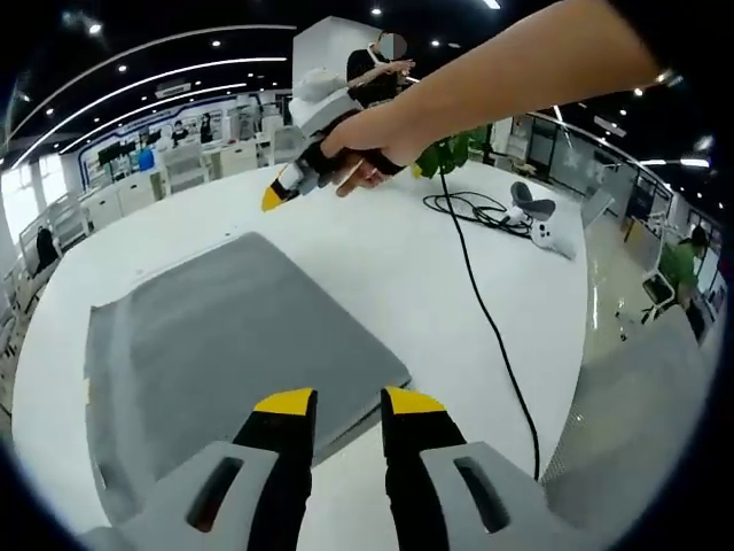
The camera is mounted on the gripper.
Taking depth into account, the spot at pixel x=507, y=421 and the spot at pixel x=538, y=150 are 660.8cm apart.
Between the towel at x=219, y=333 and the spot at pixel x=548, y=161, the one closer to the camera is the towel at x=219, y=333.
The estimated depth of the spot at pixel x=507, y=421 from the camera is 17.1cm.
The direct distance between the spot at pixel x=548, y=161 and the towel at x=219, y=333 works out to 666.2cm.
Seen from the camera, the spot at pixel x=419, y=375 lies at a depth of 21.8cm.
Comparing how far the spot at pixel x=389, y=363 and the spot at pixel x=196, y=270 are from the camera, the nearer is the spot at pixel x=389, y=363.
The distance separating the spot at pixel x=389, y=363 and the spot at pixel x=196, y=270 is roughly 33.1cm.
